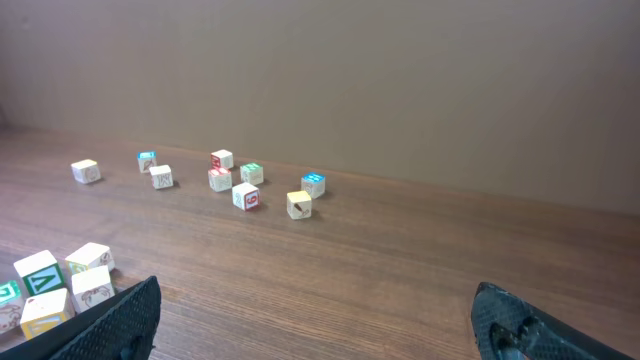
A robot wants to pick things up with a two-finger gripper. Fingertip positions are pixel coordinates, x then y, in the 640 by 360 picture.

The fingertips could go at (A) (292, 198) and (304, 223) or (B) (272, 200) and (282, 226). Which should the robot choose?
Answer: A

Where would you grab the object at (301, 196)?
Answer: [[281, 212], [315, 207]]

